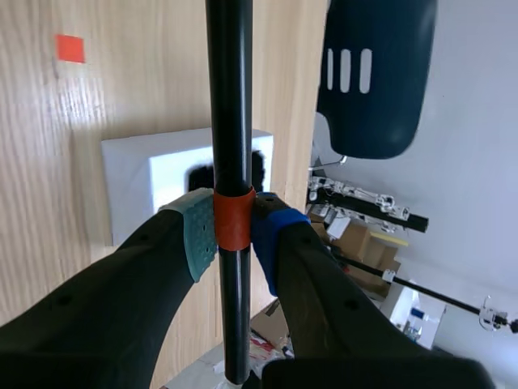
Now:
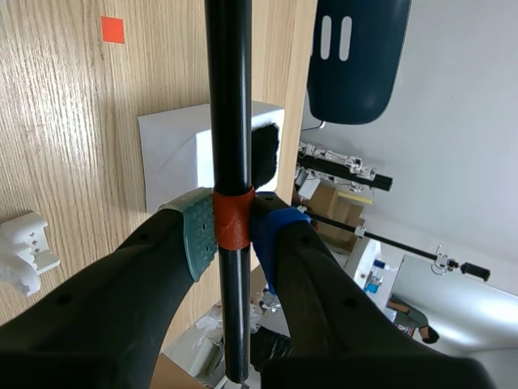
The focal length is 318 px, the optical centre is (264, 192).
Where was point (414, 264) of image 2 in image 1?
[459, 317]
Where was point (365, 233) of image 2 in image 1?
[394, 279]
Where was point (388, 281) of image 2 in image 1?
[428, 334]
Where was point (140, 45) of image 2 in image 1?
[105, 66]
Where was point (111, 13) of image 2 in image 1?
[69, 31]
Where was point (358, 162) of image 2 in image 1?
[389, 200]
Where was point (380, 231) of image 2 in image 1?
[415, 277]
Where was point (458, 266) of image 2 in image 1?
[507, 323]
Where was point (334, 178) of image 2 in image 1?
[365, 217]
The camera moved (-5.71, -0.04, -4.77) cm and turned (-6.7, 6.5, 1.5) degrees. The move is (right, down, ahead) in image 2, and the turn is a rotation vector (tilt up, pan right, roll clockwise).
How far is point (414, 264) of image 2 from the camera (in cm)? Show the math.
In image 1: (459, 317)
Lens distortion: small
Without the rotation = (459, 317) rotated by (6.7, -6.5, -1.5) degrees = (409, 266)
Shift in x = 409 - 414 = -5 px, too small to triangulate
Depth by eye ≈ 257.4 cm
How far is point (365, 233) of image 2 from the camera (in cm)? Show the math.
In image 1: (394, 279)
Lens distortion: small
Without the rotation = (394, 279) rotated by (6.7, -6.5, -1.5) degrees = (353, 235)
Shift in x = 353 - 365 = -12 px
Pixels from centre = 353 - 264 = 89 px
Depth = (focal length * move right - pixels from centre * move ahead) / shift = (318 * (-5.71) - 89 * (-4.77)) / (-12) = (-1815.78 - (-424.53)) / (-12) = -1391.25 / (-12) = 115.9 cm
